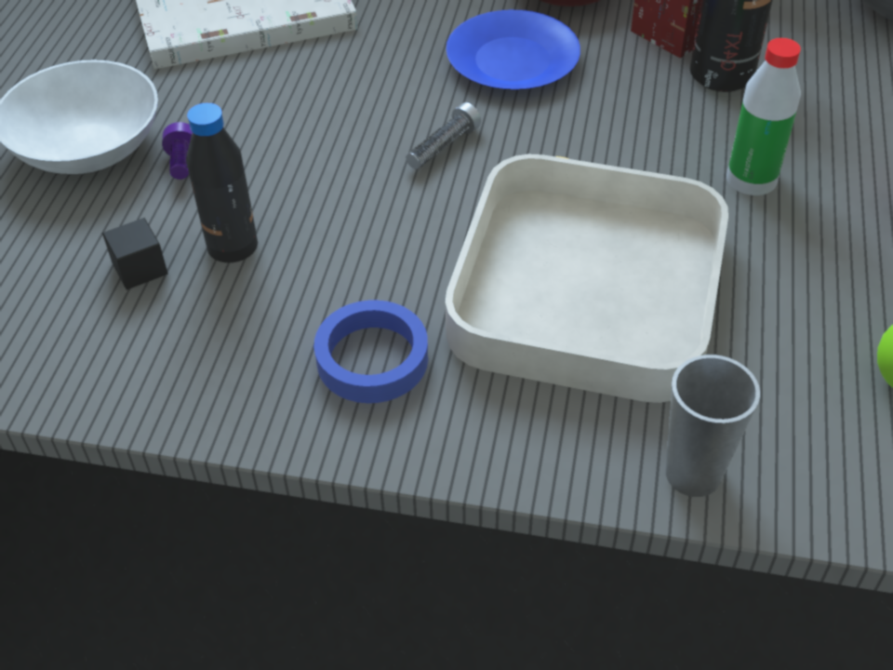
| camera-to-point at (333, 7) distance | 1.362 m. |
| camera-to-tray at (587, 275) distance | 1.097 m. |
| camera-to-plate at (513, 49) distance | 1.337 m. |
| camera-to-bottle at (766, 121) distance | 1.104 m. |
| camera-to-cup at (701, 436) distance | 0.864 m. |
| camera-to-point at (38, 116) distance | 1.244 m. |
